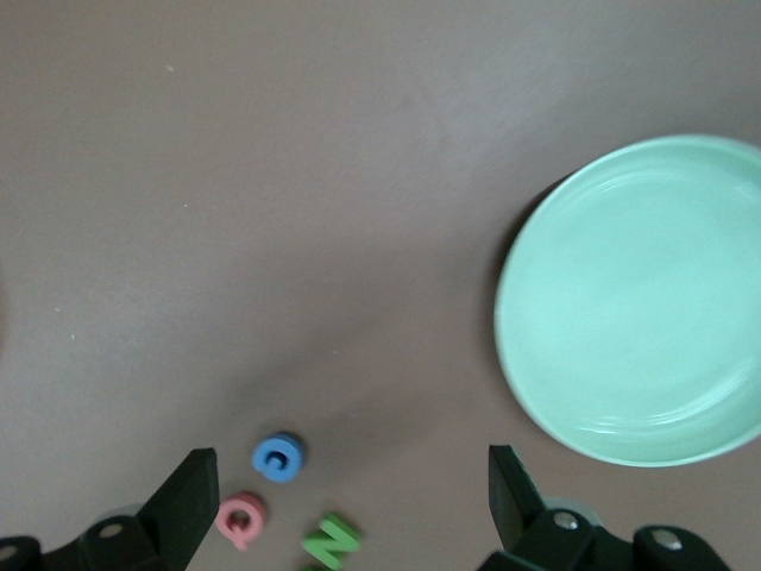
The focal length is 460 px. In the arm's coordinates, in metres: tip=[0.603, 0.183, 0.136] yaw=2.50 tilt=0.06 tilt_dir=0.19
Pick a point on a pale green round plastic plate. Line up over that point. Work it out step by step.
Pale green round plastic plate: at (642, 303)
Spot straight below the gripper: (373, 344)
Gap right in the picture ≈ 0.172 m
Gap up in the picture ≈ 0.025 m
Picture right, in the arm's axes = (cos(yaw), sin(yaw)) = (cos(2.50), sin(2.50)) = (-0.801, 0.598)
Picture up, in the arm's axes = (-sin(yaw), cos(yaw)) = (-0.598, -0.801)
Move = gap right × picture right + gap up × picture up = 0.172 × (-0.801, 0.598) + 0.025 × (-0.598, -0.801) = (-0.153, 0.083) m
Goal = tip + move = (0.603, 0.183) + (-0.153, 0.083) = (0.450, 0.266) m
Distance to move = √((-0.153)² + 0.083²) = 0.174 m
Lined up before the move (within 0.02 m)? 0.174 ≥ 0.02, so no
